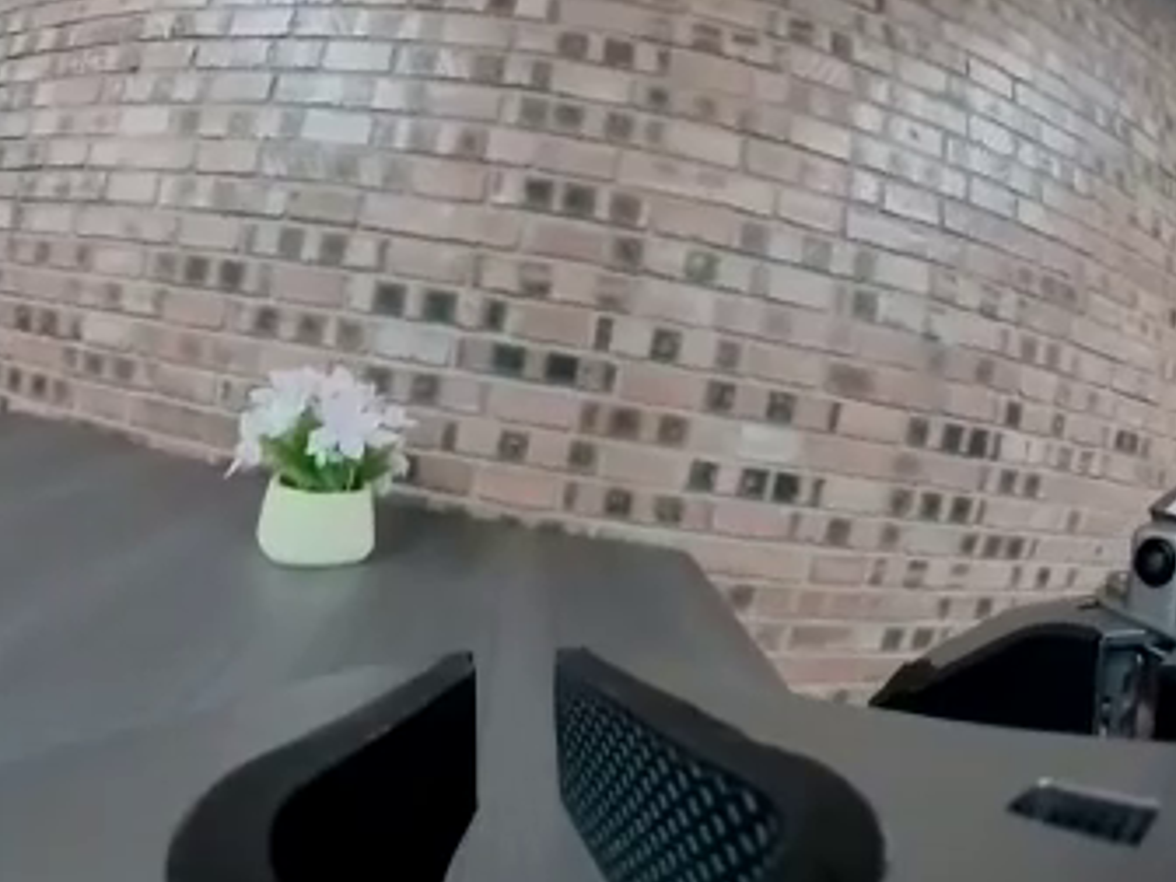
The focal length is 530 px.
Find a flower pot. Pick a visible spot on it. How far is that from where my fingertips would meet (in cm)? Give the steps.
Where the fingertips would meet: at (559, 624), depth ≈ 11.0 cm
Flower pot: at (302, 526), depth ≈ 50.0 cm
Forward = object depth − fingertip depth = 50.0 − 11.0 = 39.0 cm
Right of the fingertips ≈ -23.0 cm
Down from the fingertips ≈ 9.3 cm
Distance = √(forward² + right² + down²) = √(39.0² + (-23.0)² + 9.3²) = 46.2 cm
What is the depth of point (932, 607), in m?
0.761
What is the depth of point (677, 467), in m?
0.748
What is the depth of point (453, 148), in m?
0.721
